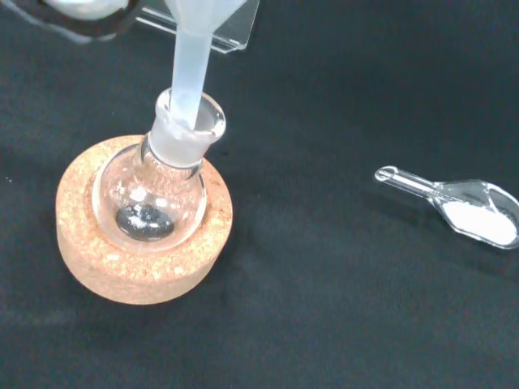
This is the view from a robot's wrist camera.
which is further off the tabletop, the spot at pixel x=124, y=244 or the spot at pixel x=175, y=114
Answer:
the spot at pixel x=175, y=114
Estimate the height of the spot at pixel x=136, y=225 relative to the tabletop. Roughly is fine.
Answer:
0.03 metres
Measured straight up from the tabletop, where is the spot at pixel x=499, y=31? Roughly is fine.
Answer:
0.00 metres
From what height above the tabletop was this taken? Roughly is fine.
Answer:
0.23 metres
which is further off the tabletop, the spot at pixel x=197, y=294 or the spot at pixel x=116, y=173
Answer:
the spot at pixel x=116, y=173
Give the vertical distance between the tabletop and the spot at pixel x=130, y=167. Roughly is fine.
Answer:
0.05 metres
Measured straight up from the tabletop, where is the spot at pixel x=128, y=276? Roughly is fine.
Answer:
0.03 metres
